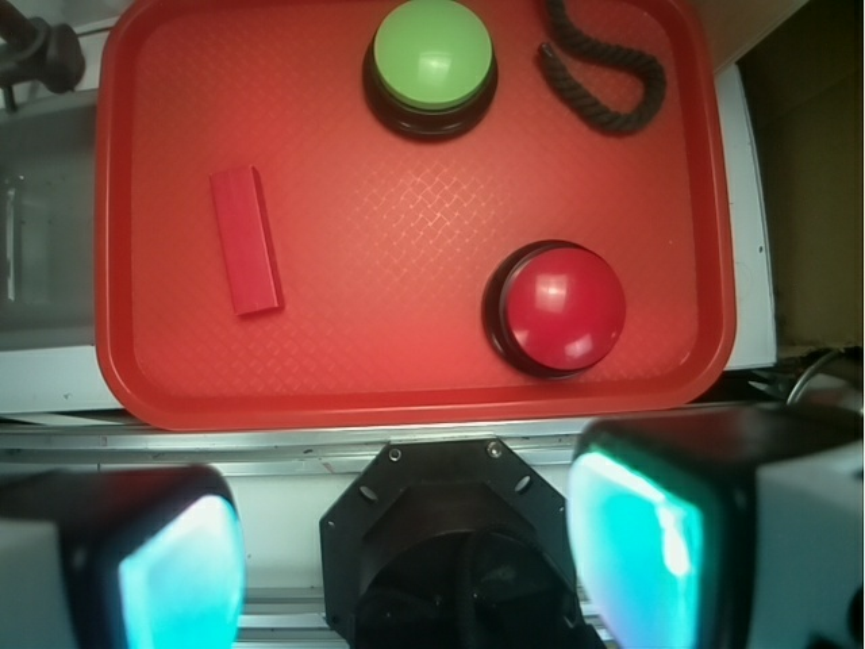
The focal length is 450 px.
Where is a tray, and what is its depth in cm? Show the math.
Location: (406, 400)
Edges: (96, 215), (727, 215)
Span in the image = 727 - 96 = 631 px
Real span ~ 41.0 cm
Depth = focal length * real span / span in the image = 450 * 41.0 / 631 = 29.2 cm
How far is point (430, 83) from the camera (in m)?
0.261
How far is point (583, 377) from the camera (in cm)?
29.0
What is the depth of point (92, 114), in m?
0.289
